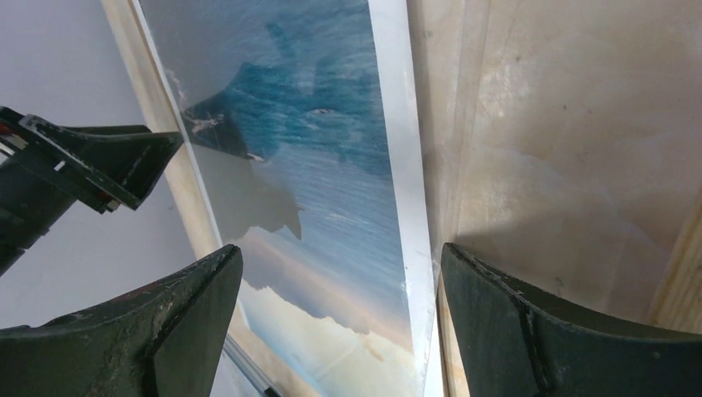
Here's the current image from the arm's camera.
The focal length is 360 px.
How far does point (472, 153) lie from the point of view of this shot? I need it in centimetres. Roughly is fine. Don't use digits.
twelve centimetres
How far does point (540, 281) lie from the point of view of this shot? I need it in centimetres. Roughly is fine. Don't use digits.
twelve centimetres
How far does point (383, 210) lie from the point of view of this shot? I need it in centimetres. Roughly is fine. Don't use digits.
seventeen centimetres
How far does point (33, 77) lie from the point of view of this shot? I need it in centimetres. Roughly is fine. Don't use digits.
forty-three centimetres
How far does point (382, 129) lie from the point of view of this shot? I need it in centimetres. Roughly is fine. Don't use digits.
fifteen centimetres
